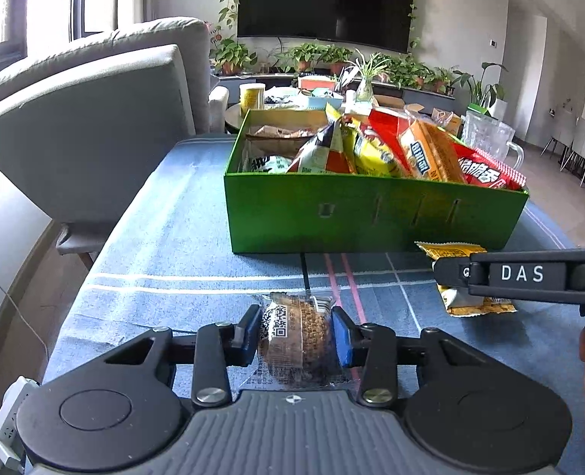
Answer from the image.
**I'd like to know how much farther pixel column 135, row 92 is than pixel column 347, row 295 from where the camera is. Report lengths in millimeters. No need to be exact.**
178 mm.

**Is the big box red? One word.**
No

**Looking at this photo, what's the depth of pixel column 355, row 101 in millimeters? No need to be exact.**
1058 mm.

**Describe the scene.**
A black gripper holds a small snack packet over a table with a blue striped cloth. On the table is a green box full of colourful packets, with another packet beside it held by a second black gripper. Behind are a grey couch, a glass jug, potted plants and a dark screen.

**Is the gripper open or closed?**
Closed around a packet

**Taking depth into account, what's the distance between the blue striped tablecloth at column 172, row 258 and pixel column 135, row 92 in millimeters? No need to be exact.**
330 mm.

